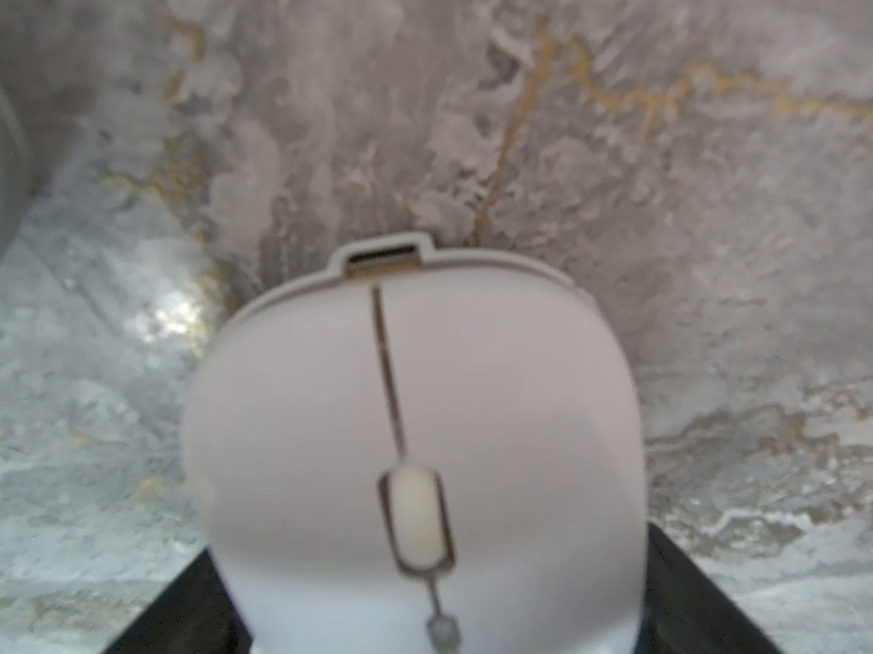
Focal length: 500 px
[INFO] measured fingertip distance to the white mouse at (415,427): 2.0 inches
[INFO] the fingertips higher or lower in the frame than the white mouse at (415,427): lower
